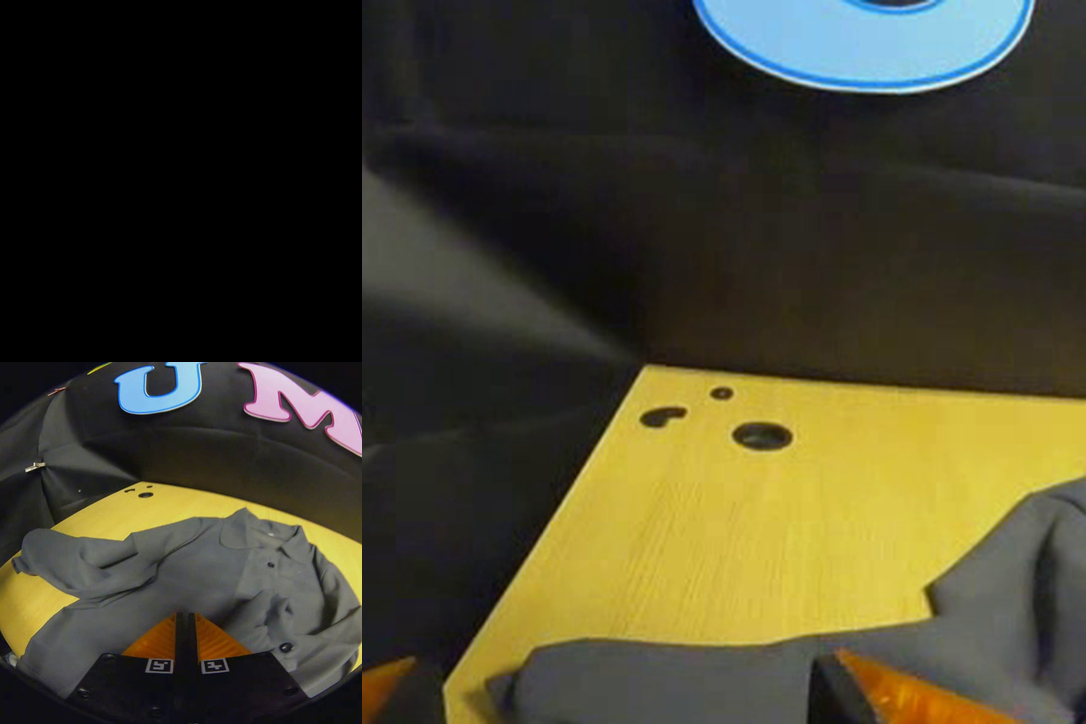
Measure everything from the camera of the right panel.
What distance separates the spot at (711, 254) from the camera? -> ~0.242 m
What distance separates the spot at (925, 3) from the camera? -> ~0.183 m
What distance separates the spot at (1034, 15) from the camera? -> ~0.183 m
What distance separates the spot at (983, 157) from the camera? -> ~0.213 m
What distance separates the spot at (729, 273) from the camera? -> ~0.247 m
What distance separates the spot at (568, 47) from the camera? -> ~0.198 m
